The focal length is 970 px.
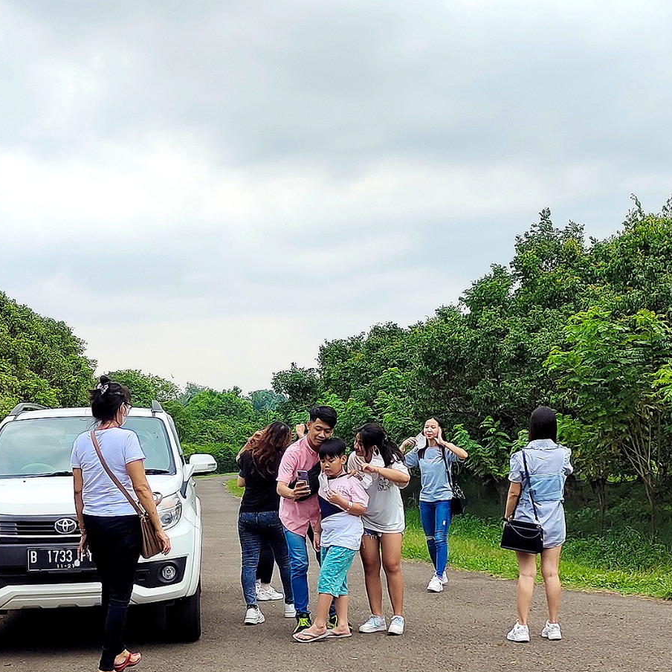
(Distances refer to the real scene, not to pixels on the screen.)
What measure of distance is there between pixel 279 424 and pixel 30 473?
221 centimetres

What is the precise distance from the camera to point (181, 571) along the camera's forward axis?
24.7 ft

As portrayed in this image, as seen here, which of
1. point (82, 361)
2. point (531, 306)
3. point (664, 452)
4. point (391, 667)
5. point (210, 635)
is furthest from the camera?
point (82, 361)

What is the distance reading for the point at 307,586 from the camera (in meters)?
8.29

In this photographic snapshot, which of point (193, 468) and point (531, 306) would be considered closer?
point (193, 468)

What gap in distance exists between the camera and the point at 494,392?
2039cm

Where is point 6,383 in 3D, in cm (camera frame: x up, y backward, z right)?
(-172, -3474, -1182)

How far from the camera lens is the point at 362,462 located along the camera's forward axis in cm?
805

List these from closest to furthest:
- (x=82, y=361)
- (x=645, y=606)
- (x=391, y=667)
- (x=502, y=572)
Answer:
(x=391, y=667)
(x=645, y=606)
(x=502, y=572)
(x=82, y=361)

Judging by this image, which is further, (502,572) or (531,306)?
(531,306)

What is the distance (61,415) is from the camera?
9.23 metres

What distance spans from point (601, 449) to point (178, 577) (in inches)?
367

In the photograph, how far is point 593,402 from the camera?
14.7 metres

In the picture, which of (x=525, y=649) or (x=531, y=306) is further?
(x=531, y=306)

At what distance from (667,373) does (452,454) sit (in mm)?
3790

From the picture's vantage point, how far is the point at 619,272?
1911 centimetres

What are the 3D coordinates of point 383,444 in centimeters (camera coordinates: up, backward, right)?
(-91, -817, 40)

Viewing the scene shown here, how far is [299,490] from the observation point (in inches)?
320

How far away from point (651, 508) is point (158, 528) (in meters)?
11.1

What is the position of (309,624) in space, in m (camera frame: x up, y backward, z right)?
(-2.40, -8.17, -0.22)

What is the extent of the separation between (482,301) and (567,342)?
19.9 ft

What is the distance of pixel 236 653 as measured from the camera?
7.50m

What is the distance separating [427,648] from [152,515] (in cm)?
249
